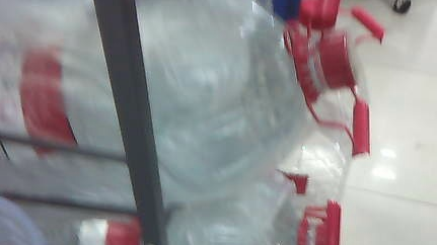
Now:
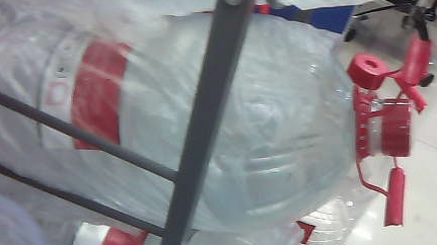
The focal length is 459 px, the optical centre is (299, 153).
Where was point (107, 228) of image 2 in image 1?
[105, 222]
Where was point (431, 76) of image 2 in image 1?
[408, 1]
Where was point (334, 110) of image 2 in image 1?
[271, 59]
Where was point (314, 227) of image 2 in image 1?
[307, 175]
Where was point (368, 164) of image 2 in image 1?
[321, 103]
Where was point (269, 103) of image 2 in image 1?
[201, 68]
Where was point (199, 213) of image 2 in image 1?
[169, 188]
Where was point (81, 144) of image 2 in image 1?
[42, 150]
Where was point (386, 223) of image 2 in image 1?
[354, 155]
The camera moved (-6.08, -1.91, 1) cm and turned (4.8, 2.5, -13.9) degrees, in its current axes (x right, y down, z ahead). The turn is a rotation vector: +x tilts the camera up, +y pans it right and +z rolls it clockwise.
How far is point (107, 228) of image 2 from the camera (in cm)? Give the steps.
Match in image 1: (105, 222)
Lens distortion: small
Corrected for the turn = (105, 222) rotated by (-4.8, -2.5, 13.9) degrees = (63, 210)
Parallax in x = 63 - 107 = -44 px
Pixels from centre = 63 - 299 = -236 px
Depth = (focal length · move right - pixels from centre · move ahead) / parallax = (459 · (-6.08) - (-236) · 1) / (-44) = (-2790.72 - (-236)) / (-44) = -2554.72 / (-44) = 58.1 cm
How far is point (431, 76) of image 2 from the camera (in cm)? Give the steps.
Match in image 1: (408, 1)
Lens distortion: small
Corrected for the turn = (408, 1) rotated by (-4.8, -2.5, 13.9) degrees = (413, 71)
Parallax in x = 413 - 431 = -18 px
Pixels from centre = 413 - 299 = 114 px
Depth = (focal length · move right - pixels from centre · move ahead) / parallax = (459 · (-6.08) - 114 · 1) / (-18) = (-2790.72 - 114) / (-18) = -2904.72 / (-18) = 161.4 cm
